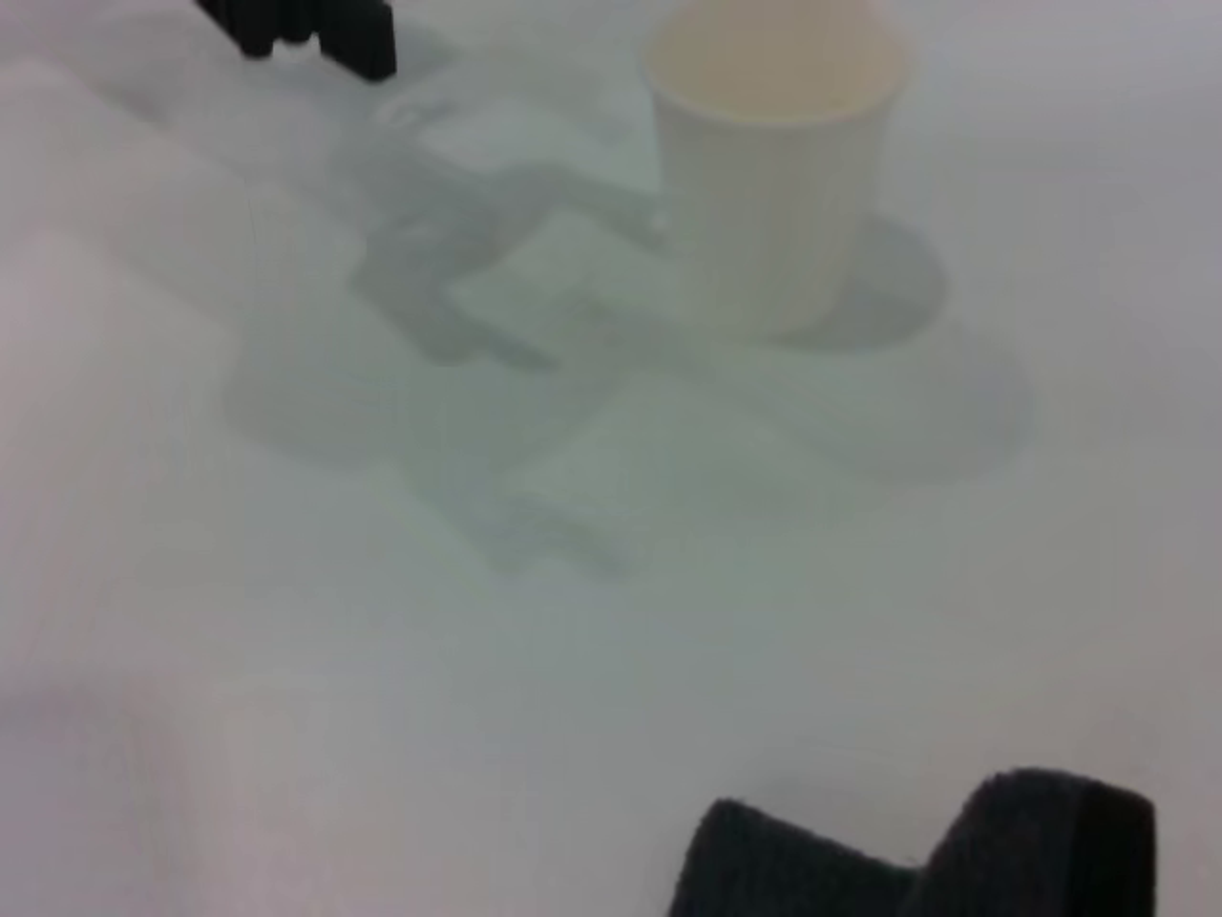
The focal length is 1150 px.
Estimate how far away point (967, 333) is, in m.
0.366
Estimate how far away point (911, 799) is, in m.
0.262
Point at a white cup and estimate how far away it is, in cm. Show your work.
Position in the image: (774, 90)
Opposite edges: (663, 169), (877, 169)
Size in pixels = 877 - 663 = 214 px
True size ≈ 6.0 cm
Depth = focal length · true size / size in pixels = 1150 · 6.0 / 214 = 32.2 cm
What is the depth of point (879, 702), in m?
0.278
